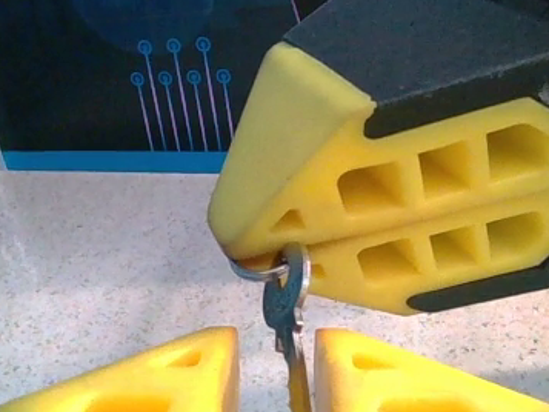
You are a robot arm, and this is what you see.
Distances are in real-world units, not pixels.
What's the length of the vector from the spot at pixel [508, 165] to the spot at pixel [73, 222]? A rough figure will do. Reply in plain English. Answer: The vector from the spot at pixel [508, 165] to the spot at pixel [73, 222] has a length of 57 cm.
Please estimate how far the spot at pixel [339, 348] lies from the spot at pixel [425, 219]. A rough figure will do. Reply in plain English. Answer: A string stretched from the spot at pixel [339, 348] to the spot at pixel [425, 219] would measure 3 cm.
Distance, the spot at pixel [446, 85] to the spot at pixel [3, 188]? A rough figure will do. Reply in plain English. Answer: The Euclidean distance from the spot at pixel [446, 85] to the spot at pixel [3, 188] measures 70 cm.
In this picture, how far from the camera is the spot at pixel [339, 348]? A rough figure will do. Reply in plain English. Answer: Looking through the camera, the spot at pixel [339, 348] is about 8 cm away.
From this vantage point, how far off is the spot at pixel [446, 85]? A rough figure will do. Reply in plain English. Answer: From the lens, the spot at pixel [446, 85] is about 9 cm away.
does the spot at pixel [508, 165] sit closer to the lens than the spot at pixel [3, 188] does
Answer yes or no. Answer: yes
